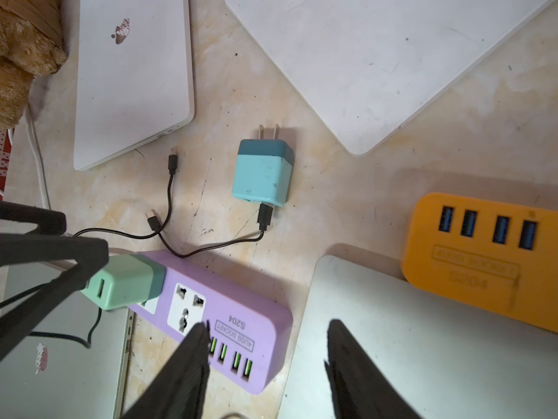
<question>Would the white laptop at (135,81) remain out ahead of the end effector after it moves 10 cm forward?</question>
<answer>Yes</answer>
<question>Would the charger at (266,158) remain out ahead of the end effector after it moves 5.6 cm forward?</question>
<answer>Yes</answer>
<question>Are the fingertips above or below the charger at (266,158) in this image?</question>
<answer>Below</answer>
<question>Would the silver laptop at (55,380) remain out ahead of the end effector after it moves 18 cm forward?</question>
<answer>No</answer>
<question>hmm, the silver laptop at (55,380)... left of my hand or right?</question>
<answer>left</answer>
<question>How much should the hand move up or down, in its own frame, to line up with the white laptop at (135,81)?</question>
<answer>Up by 8.5 cm</answer>
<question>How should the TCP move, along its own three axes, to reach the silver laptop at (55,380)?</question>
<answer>Left by 26.3 cm, then down by 22.7 cm, then forward by 11.1 cm</answer>
